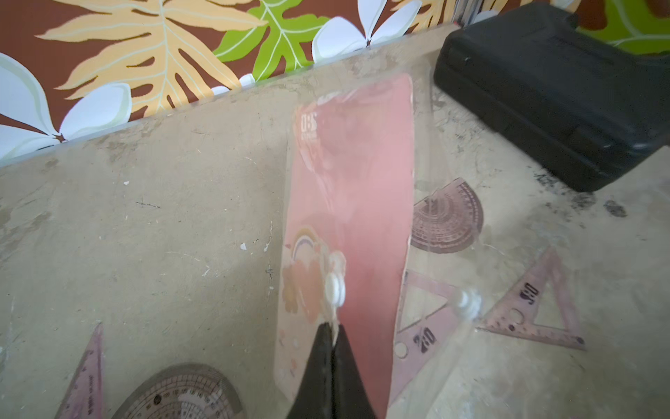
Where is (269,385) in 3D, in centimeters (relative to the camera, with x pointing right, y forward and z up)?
(-4.5, 16.7, -12.0)

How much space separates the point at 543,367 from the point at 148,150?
436mm

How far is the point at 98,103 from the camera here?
1.045 ft

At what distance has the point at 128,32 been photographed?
11.23 inches

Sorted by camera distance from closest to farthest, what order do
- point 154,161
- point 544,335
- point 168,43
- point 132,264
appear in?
point 544,335, point 132,264, point 154,161, point 168,43

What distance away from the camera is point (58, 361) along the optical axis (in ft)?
0.579

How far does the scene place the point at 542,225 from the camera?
0.749 ft

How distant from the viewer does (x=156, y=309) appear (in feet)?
0.637

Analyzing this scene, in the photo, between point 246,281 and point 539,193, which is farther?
point 539,193

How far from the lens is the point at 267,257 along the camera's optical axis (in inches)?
8.49

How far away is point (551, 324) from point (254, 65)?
1.530 ft

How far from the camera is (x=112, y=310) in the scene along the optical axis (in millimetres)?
195

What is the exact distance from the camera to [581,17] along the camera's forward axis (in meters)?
0.356

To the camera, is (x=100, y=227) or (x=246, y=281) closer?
(x=246, y=281)

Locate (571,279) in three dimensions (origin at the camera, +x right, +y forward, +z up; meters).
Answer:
(0.205, 0.202, -0.059)

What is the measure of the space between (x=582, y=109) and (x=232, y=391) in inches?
14.59

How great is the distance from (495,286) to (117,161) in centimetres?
42.2

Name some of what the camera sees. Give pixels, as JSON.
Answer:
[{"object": "opened pouch", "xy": [355, 189]}]
